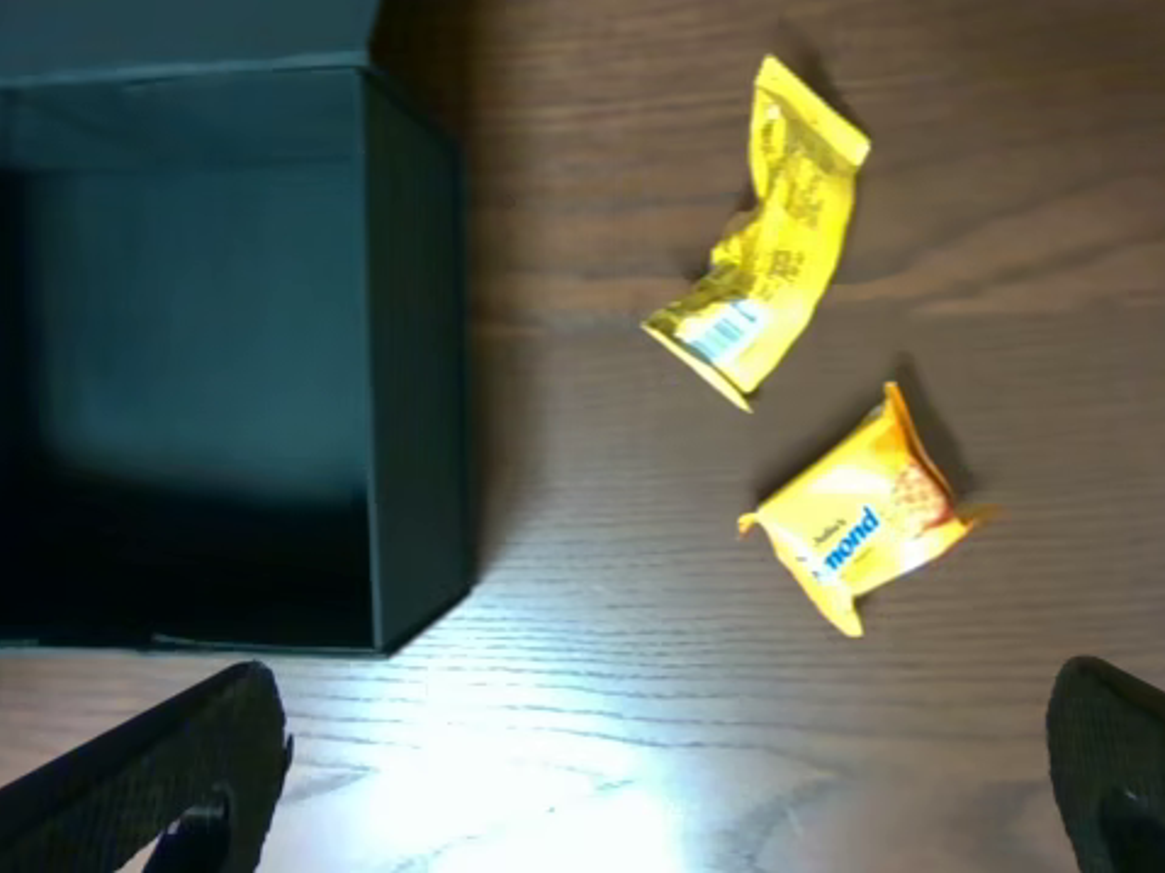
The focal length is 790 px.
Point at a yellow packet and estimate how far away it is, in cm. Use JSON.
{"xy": [728, 327], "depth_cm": 26.8}
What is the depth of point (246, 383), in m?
0.32
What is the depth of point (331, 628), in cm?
26.4
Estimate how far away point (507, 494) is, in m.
0.32
